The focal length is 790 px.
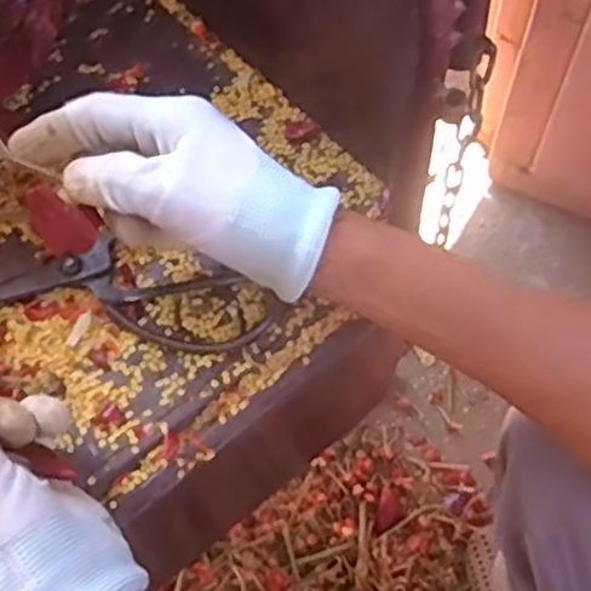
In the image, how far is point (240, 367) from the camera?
404mm

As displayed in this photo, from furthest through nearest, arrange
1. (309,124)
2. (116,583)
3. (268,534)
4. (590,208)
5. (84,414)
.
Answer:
(590,208), (268,534), (309,124), (84,414), (116,583)

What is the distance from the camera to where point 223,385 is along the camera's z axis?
0.40 meters

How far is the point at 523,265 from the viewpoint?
94.3 centimetres

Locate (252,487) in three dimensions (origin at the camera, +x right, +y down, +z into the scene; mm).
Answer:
(-44, 199, 817)

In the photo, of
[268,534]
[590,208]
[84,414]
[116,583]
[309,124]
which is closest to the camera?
[116,583]

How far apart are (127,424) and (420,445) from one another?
51.4 centimetres

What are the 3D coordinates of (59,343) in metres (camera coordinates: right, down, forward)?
(-0.123, 0.025, 0.417)

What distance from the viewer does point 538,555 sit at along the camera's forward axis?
44.4cm

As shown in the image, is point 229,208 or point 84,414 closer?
point 229,208

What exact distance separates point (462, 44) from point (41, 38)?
0.30 m

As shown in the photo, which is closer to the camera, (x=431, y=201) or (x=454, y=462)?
(x=454, y=462)

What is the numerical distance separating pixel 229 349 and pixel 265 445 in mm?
434

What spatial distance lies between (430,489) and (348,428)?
0.11 m

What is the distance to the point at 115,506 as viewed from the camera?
383 mm

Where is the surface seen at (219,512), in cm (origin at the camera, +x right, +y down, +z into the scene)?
(-7.8, 22.4, 81.4)

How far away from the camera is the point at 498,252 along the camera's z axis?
37.29 inches

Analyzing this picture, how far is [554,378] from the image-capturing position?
1.194 ft

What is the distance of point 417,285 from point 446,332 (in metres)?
0.03

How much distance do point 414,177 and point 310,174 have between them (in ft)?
0.26

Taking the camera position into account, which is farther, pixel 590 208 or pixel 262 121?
pixel 590 208

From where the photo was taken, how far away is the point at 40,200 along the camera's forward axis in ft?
1.18

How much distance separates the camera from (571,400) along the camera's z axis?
1.199 feet
